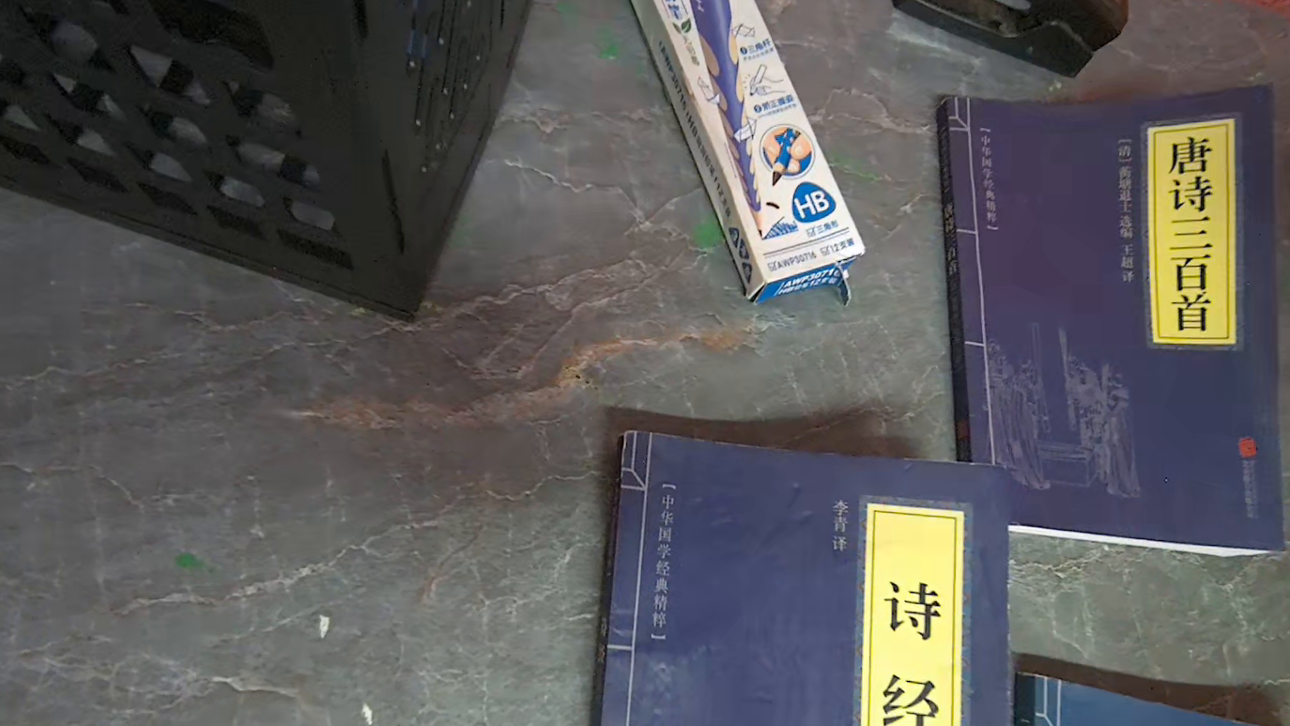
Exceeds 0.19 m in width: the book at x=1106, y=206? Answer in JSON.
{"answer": false}
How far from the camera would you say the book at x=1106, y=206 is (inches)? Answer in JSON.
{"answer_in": 11.1}
